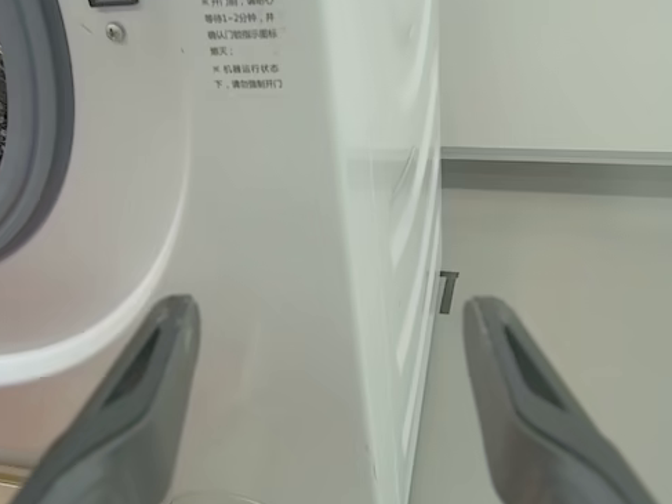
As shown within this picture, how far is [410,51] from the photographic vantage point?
48.1 cm

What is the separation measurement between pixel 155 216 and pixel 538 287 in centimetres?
57.5

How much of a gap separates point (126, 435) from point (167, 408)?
11 millimetres

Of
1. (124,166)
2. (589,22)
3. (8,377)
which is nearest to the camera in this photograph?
(124,166)

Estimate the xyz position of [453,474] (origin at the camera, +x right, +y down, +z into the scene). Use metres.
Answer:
(0.104, 0.198, 0.591)

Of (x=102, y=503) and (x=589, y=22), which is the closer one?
(x=102, y=503)

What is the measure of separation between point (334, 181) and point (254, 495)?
0.235 metres

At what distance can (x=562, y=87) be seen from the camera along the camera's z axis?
0.867 m

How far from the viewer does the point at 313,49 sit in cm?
25.8

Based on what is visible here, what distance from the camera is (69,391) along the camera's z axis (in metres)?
0.389

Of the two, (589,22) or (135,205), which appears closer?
(135,205)

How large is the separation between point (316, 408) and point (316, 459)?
4.5 cm

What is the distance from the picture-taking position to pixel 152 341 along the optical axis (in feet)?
0.318

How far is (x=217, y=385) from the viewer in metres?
0.369

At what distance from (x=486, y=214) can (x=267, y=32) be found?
732 mm

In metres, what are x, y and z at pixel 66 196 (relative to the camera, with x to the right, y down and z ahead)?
(-0.136, -0.028, 0.339)

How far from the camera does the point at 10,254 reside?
14.48 inches

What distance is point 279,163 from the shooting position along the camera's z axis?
0.937ft

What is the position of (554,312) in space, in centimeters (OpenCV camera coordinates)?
(24.3, 6.9, 76.4)

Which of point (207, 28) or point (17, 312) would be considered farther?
point (17, 312)

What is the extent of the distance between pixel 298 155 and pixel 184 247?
0.251 ft

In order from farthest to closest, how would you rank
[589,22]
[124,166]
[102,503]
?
[589,22], [124,166], [102,503]

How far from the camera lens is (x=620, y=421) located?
62.2 centimetres
